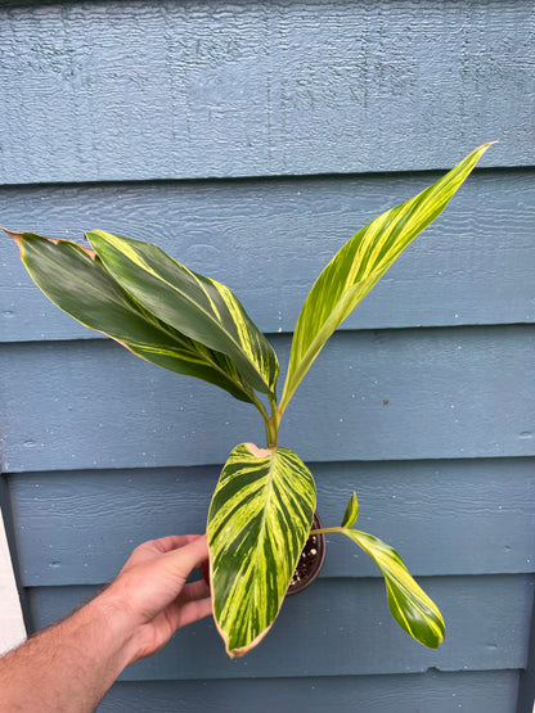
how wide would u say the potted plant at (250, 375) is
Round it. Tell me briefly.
Somewhere near 40 cm.
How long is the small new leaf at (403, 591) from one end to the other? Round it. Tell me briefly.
I'd guess 13 cm.
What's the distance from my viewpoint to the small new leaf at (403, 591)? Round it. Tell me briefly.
It's 54 cm away.
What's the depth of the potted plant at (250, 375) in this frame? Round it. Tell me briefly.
The depth is 50 cm.
